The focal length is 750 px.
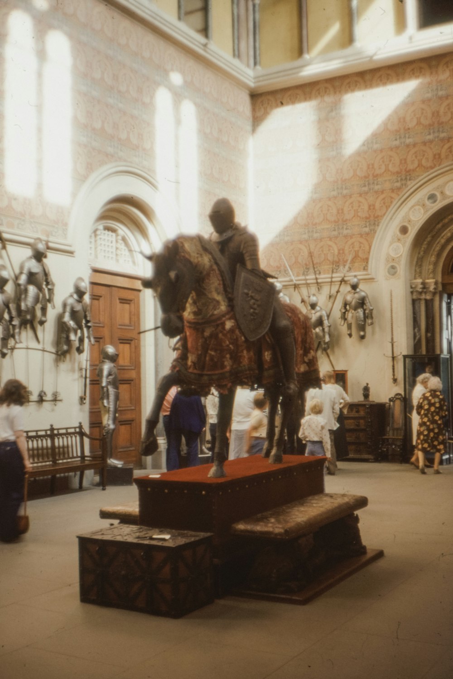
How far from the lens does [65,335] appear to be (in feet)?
35.5

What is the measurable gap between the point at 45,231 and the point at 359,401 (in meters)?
6.84

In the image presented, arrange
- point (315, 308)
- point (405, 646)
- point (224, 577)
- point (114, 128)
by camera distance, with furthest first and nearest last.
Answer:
point (315, 308), point (114, 128), point (224, 577), point (405, 646)

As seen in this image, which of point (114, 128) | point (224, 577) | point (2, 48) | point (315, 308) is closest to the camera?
point (224, 577)

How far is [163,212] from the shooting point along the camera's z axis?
13.5m

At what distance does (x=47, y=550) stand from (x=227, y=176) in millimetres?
10309

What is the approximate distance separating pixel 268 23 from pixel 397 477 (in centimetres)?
1036

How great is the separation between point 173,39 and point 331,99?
3.57 metres

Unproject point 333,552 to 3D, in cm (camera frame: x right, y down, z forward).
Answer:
(83, 165, 580)

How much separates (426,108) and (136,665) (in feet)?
42.7

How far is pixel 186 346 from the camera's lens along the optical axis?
533 centimetres

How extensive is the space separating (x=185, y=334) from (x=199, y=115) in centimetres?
1012

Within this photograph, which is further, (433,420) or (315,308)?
(315,308)

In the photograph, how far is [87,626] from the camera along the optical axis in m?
4.35

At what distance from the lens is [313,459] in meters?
6.44

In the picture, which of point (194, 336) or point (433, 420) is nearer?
point (194, 336)

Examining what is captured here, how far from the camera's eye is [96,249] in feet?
41.7

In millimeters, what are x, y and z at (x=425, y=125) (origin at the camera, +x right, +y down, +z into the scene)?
(3824, -4120, 14414)

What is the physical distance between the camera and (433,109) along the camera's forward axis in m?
14.3

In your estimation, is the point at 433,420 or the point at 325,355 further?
the point at 325,355

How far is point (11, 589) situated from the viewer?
524 centimetres

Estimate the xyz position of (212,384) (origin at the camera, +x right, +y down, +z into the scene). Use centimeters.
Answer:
(-10, 31, 525)

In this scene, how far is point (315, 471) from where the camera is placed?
6.48 metres
